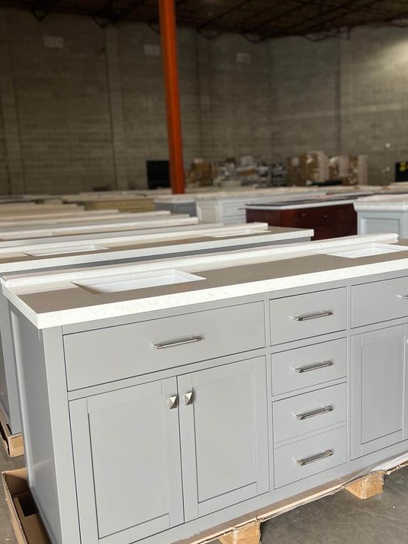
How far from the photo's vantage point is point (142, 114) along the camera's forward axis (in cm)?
1616

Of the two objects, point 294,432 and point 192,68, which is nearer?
point 294,432

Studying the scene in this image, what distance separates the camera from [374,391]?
230 centimetres

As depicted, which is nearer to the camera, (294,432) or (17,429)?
(294,432)

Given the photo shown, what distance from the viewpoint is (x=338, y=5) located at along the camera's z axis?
15.4 m

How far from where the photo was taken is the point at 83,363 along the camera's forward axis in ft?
5.56

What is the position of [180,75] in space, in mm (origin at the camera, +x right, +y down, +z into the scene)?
(-745, -6236, 16699)

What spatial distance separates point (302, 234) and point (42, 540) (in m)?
2.41

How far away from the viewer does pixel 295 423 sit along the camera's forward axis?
6.98ft

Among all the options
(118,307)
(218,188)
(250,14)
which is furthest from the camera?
(250,14)

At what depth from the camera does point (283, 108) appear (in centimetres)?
1840

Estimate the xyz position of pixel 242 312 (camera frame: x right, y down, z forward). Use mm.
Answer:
(143, 153, 1963)

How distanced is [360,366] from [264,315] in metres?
0.56

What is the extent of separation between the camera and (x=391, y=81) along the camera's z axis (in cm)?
1656

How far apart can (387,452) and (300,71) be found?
17.5 metres

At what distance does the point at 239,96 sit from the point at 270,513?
17.3 meters

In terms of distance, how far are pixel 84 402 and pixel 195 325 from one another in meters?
0.46

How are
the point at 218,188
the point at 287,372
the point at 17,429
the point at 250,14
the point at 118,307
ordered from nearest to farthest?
the point at 118,307, the point at 287,372, the point at 17,429, the point at 218,188, the point at 250,14

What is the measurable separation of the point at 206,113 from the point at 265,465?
16.4m

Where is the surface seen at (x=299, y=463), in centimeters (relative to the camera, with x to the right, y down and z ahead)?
(39, 79, 214)

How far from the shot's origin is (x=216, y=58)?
17375mm

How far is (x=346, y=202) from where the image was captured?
26.4ft

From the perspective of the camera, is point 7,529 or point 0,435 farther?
point 0,435
